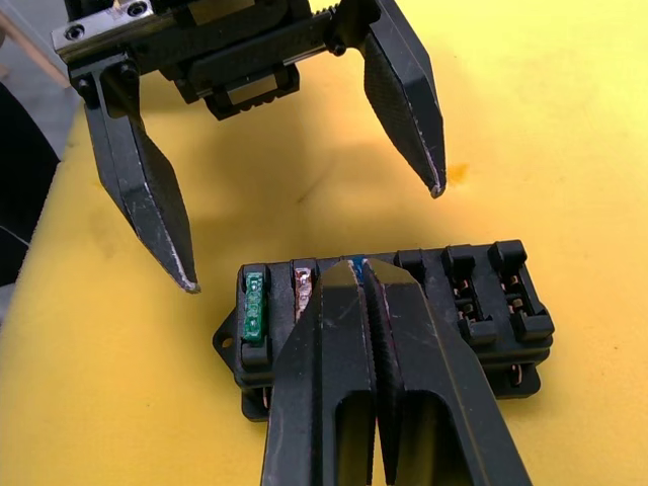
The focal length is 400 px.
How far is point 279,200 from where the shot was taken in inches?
6.89

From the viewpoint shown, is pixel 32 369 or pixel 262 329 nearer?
pixel 262 329

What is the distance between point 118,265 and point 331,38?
0.12 meters

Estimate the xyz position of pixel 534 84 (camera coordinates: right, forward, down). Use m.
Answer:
(0.109, 0.204, -0.082)

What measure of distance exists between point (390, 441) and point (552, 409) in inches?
3.52

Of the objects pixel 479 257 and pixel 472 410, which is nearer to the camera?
pixel 472 410

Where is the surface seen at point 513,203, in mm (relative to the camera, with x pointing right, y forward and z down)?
(80, 167, -16)

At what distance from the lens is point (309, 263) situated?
0.13m

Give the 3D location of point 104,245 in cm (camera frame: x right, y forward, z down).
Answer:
(-9.4, 16.7, 0.2)

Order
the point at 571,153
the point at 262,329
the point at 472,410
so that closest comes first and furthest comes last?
the point at 472,410 → the point at 262,329 → the point at 571,153

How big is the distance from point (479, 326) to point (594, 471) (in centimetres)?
5.6

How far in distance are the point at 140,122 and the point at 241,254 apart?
0.06 metres

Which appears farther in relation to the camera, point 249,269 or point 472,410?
point 249,269

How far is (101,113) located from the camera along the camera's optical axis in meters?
0.12

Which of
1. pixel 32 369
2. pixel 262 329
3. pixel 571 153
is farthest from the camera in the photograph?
pixel 571 153

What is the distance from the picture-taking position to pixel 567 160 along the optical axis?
0.18 metres

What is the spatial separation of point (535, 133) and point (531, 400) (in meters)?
0.12

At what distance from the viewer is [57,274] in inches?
6.33

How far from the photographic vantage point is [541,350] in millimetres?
115

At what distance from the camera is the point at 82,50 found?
125 mm

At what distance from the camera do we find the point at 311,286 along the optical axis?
122 mm

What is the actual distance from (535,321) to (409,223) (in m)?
0.07

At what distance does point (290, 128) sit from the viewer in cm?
19.7
